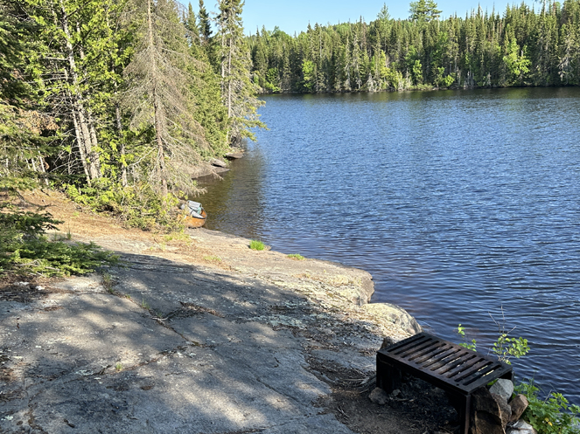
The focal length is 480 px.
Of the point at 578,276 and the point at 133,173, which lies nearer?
the point at 578,276

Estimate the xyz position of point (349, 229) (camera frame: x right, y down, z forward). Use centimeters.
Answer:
(302, 63, 2403)

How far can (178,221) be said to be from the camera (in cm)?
2015

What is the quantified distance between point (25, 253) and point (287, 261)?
892cm

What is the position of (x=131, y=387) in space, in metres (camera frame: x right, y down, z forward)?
(-2.08, 2.26, 6.45)

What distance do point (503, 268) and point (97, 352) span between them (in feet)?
48.9

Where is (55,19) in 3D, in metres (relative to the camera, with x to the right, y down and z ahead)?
(-9.03, -7.64, 19.67)

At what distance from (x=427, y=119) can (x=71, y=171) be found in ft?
179

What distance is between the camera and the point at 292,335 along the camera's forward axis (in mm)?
9467

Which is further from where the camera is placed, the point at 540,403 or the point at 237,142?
the point at 237,142

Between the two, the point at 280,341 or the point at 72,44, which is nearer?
the point at 280,341

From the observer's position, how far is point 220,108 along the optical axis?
138 ft

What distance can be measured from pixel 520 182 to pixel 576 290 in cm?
1654

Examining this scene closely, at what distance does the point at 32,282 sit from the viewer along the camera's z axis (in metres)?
9.55

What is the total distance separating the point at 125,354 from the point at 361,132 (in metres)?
55.0

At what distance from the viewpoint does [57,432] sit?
529cm

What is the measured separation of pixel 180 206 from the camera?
24.2 m

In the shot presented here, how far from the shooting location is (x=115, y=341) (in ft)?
25.6

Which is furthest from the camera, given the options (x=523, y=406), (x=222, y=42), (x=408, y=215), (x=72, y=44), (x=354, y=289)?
(x=222, y=42)

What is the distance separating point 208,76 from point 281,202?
50.0 ft

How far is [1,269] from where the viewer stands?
885cm

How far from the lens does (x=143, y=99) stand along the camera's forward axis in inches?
753

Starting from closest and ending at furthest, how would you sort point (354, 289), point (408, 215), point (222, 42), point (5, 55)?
point (5, 55) < point (354, 289) < point (408, 215) < point (222, 42)
